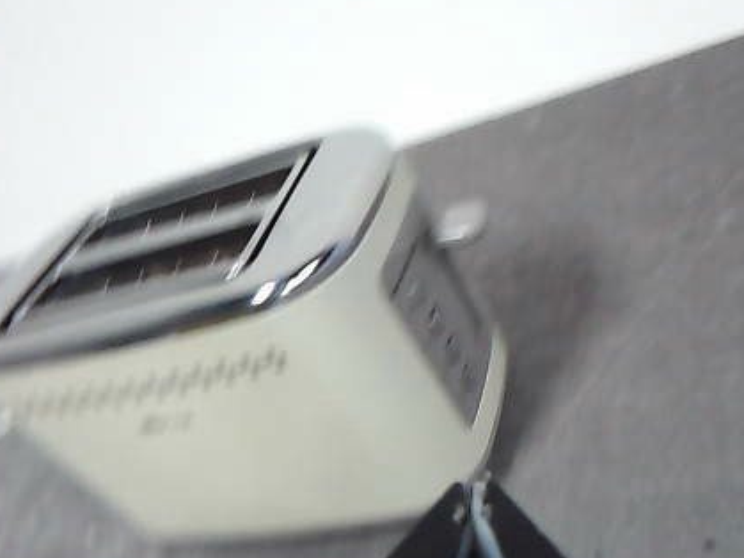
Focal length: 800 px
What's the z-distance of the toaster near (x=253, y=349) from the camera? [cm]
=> 34.9 cm
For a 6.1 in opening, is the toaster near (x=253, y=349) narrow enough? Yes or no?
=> no
